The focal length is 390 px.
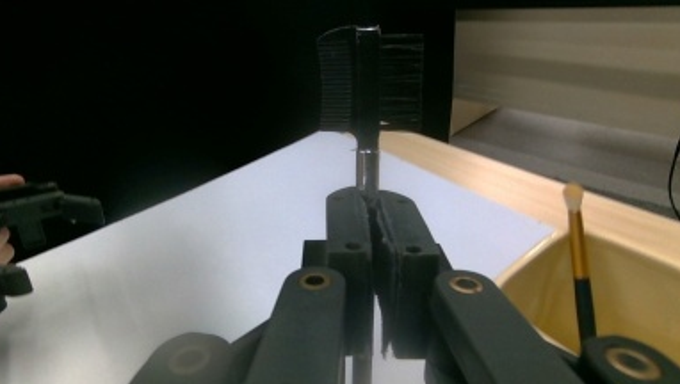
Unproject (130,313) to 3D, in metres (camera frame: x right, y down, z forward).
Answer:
(-0.206, 0.120, 0.373)

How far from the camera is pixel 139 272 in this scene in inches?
16.76

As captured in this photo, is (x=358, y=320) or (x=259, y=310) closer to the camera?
(x=358, y=320)

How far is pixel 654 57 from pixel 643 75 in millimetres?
54

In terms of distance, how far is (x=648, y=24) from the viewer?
1.12m

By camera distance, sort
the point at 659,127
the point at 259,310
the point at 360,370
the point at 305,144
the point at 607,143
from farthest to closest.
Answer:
the point at 607,143 → the point at 659,127 → the point at 305,144 → the point at 259,310 → the point at 360,370

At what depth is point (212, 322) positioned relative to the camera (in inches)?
13.61

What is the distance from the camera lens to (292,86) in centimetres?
101.5

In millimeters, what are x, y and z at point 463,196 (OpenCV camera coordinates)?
(139, 5, 438)

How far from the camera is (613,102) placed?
127.9 centimetres

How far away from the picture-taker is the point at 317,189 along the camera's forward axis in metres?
0.51

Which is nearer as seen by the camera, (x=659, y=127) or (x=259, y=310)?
(x=259, y=310)

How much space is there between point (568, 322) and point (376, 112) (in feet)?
0.73

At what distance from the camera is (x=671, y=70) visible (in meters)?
1.13

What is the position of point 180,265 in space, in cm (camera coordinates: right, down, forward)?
(-17.7, 8.2, 42.2)

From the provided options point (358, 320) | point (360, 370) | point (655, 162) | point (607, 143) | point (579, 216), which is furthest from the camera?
point (607, 143)

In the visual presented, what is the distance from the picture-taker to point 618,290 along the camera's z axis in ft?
0.68

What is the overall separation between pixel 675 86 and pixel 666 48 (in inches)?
4.40

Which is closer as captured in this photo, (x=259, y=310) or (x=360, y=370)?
(x=360, y=370)

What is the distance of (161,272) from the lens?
41.9 centimetres

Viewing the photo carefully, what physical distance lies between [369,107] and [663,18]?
1.43 m

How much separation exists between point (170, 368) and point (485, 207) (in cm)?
40.6
